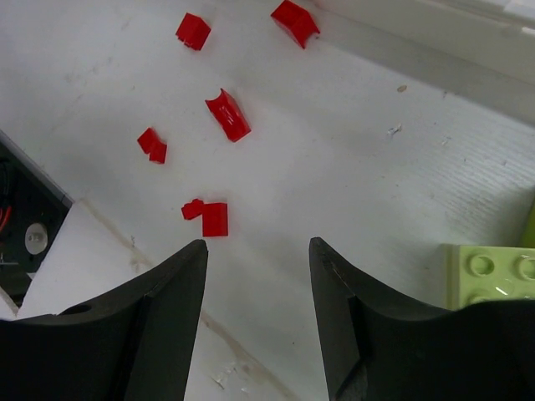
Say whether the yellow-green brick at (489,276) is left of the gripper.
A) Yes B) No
B)

